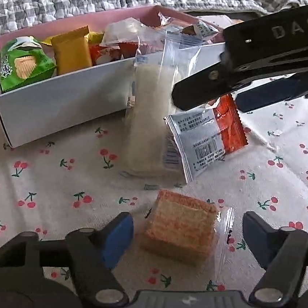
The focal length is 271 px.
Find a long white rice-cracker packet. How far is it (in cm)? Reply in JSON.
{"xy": [150, 122], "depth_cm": 18.7}
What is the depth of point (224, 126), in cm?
21.3
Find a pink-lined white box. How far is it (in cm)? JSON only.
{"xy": [53, 103], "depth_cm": 18.1}
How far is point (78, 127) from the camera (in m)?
0.221
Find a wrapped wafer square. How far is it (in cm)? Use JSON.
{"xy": [177, 227], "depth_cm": 14.1}
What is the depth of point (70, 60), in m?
0.226
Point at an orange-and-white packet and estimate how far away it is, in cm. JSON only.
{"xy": [209, 135], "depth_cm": 20.3}
